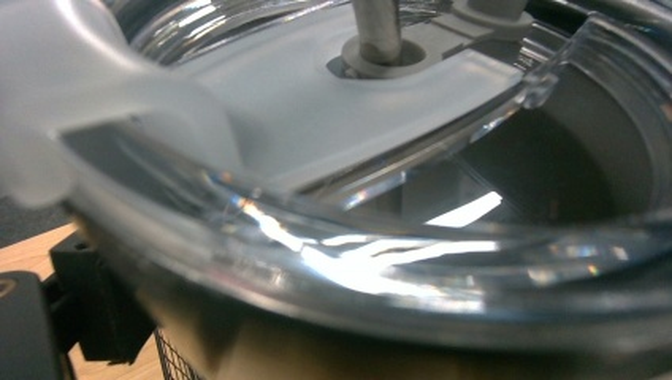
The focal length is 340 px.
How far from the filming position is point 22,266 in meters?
0.348
